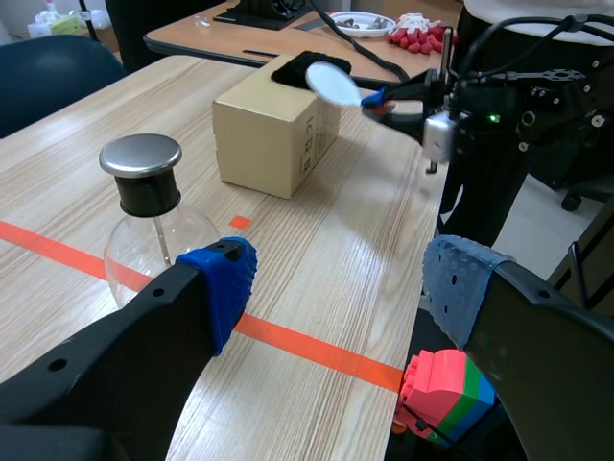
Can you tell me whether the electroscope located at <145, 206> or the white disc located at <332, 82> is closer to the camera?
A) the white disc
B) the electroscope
B) the electroscope
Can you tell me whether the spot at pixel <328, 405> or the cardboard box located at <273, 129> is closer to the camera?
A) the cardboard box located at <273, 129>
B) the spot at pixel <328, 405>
B) the spot at pixel <328, 405>
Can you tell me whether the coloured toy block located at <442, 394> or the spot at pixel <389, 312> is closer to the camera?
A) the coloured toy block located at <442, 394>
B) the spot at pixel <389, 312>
A) the coloured toy block located at <442, 394>
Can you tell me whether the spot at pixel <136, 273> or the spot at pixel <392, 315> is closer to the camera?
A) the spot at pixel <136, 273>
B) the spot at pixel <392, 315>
A) the spot at pixel <136, 273>
